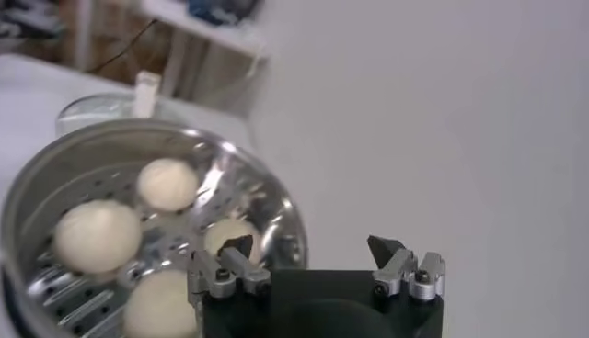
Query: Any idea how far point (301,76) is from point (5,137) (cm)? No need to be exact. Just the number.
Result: 62
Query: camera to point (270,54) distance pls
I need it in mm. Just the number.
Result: 1000
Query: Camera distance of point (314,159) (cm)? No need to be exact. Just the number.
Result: 69
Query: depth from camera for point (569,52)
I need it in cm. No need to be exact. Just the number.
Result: 31
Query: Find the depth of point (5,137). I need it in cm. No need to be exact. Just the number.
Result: 52
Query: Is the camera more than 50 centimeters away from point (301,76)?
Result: yes
